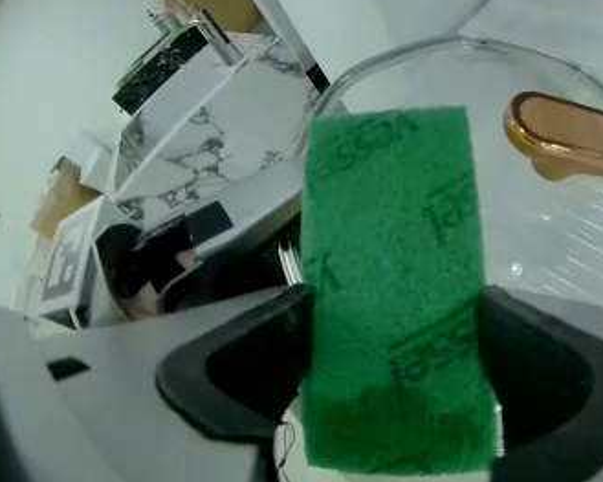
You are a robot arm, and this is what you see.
closer to camera (the spot at column 504, row 151 vs the spot at column 231, row 235): spot at column 231, row 235
the spot at column 290, row 198 z distance from camera (millimeters): 136
the spot at column 545, row 266 distance from viewpoint (millimeters): 148
true distance the spot at column 545, row 266 to the spot at column 231, row 235 (millimeters): 197
the spot at column 600, row 151-the spot at column 405, row 35 closer to camera: spot at column 600, row 151
the spot at column 567, row 273 distance from viewpoint (millimeters): 138
real distance the spot at column 504, row 151 to the spot at column 405, row 35 (millimeters): 155
